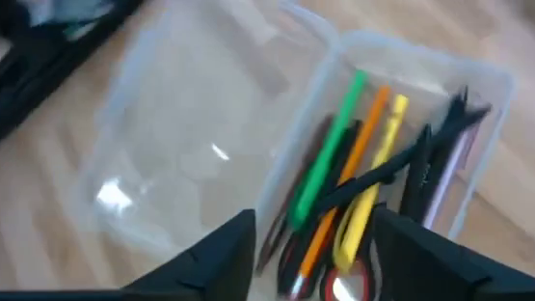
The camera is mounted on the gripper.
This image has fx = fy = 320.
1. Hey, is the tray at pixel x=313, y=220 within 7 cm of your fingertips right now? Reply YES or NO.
NO
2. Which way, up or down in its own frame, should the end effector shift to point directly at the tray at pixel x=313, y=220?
down
